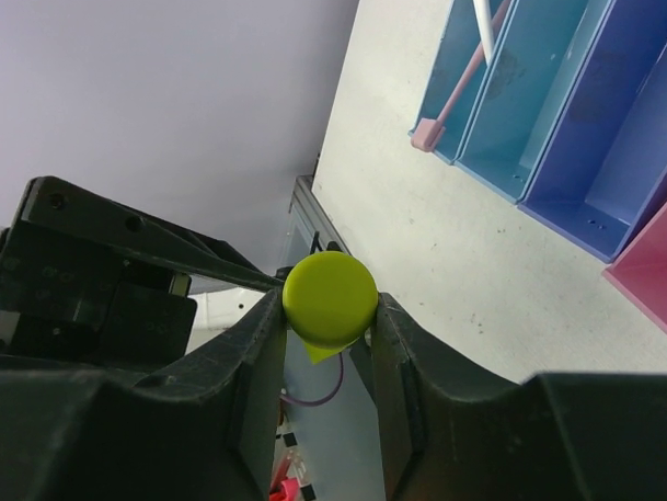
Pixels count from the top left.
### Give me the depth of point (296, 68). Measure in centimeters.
72.1 centimeters

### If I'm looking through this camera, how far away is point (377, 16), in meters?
0.590 meters

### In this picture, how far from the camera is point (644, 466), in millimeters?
29 millimeters

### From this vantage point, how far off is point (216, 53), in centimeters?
65.9 centimeters

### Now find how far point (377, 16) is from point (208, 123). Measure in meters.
0.324 meters

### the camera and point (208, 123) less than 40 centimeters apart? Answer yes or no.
No

